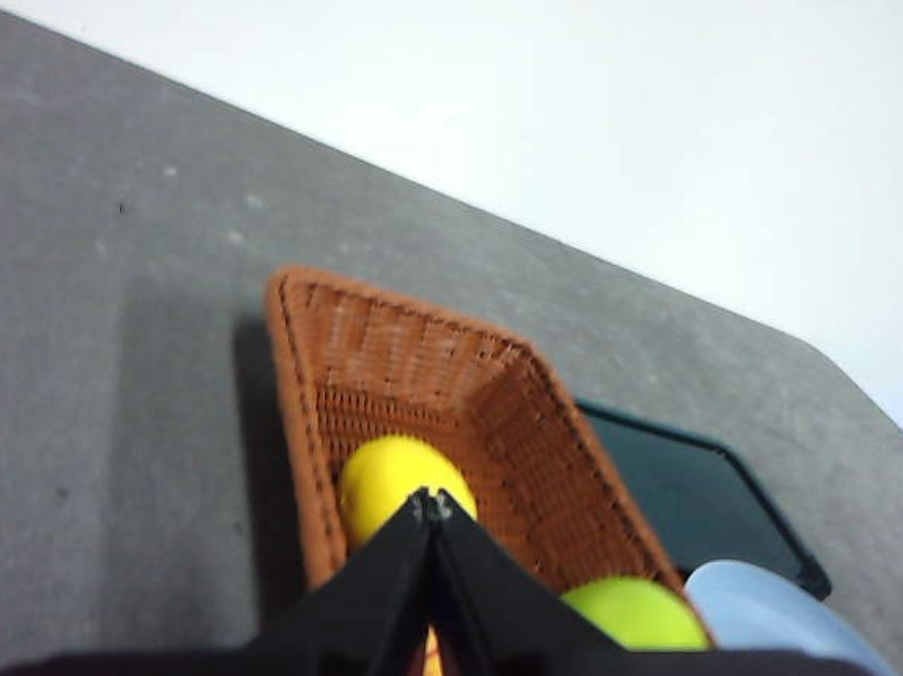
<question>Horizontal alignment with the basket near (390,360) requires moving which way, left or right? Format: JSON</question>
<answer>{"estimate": "left"}</answer>
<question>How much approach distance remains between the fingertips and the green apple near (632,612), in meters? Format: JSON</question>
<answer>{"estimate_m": 0.122}</answer>
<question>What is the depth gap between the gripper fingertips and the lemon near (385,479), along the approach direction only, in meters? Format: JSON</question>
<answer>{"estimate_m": 0.160}</answer>
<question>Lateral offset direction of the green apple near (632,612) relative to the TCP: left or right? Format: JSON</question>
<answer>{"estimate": "right"}</answer>
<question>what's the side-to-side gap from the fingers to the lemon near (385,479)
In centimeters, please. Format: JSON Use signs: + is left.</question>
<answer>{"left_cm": 2.0}</answer>
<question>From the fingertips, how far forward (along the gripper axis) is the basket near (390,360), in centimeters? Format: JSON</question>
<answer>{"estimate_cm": 30.1}</answer>
